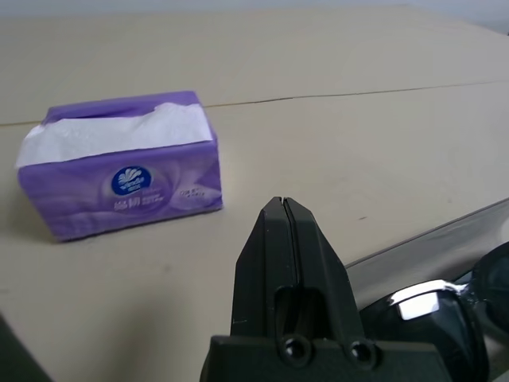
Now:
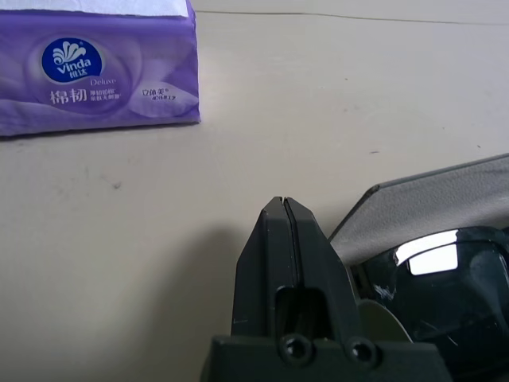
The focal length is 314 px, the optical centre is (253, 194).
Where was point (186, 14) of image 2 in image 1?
[210, 138]
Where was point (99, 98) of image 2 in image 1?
[148, 202]
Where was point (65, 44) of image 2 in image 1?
[127, 170]
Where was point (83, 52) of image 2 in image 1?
[139, 173]
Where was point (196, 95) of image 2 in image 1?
[219, 190]
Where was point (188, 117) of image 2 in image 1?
[214, 206]
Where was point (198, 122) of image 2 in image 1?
[221, 208]
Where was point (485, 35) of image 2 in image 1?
[450, 98]
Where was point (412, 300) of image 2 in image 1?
hidden
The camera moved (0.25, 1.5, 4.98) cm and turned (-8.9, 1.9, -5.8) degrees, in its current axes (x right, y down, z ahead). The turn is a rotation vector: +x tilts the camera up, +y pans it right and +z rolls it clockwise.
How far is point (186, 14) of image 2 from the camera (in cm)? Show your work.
In image 1: (210, 138)
Lens distortion: small
Corrected for the turn = (210, 138) rotated by (8.9, -1.9, 5.8) degrees = (206, 81)
Disparity in y = 81 - 14 = 67 px
Pixels from centre = 81 - 194 = -113 px
Depth = (focal length * move down - pixels from centre * move ahead) / disparity = (314 * 1.5 - (-113) * 4.98) / 67 = (471 - (-562.74)) / 67 = 1033.74 / 67 = 15.4 cm
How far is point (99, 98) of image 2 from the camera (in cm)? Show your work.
In image 1: (148, 202)
Lens distortion: small
Corrected for the turn = (148, 202) rotated by (8.9, -1.9, 5.8) degrees = (137, 141)
Disparity in y = 141 - 98 = 43 px
Pixels from centre = 141 - 194 = -53 px
Depth = (focal length * move down - pixels from centre * move ahead) / disparity = (314 * 1.5 - (-53) * 4.98) / 43 = (471 - (-263.94)) / 43 = 734.94 / 43 = 17.1 cm
